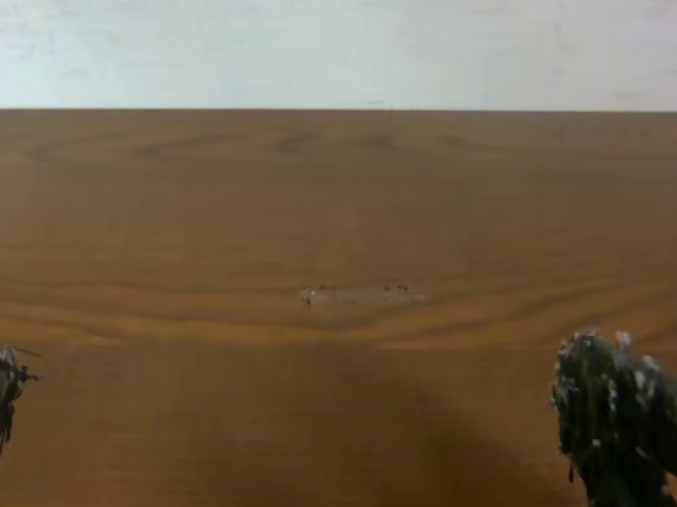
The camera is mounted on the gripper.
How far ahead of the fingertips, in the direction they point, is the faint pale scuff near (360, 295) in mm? 228 millimetres
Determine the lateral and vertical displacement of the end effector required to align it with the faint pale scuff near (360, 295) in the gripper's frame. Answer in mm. right by 57 millimetres, down by 135 millimetres
